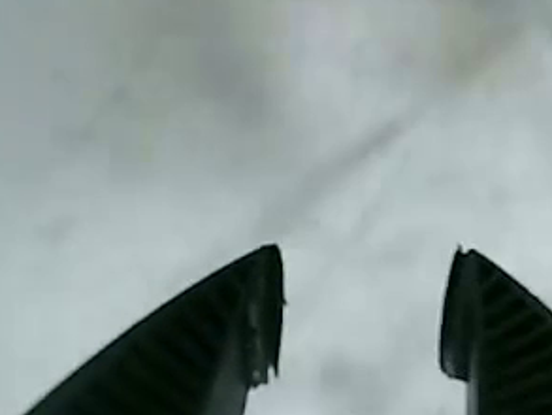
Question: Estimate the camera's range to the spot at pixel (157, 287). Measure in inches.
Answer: 6.4

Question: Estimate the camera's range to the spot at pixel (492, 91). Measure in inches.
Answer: 6.0

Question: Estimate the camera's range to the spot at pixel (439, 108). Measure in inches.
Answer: 6.0

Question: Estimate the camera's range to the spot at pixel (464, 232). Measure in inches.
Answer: 6.4

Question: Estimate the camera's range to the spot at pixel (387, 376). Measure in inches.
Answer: 6.8

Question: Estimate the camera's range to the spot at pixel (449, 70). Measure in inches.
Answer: 5.9

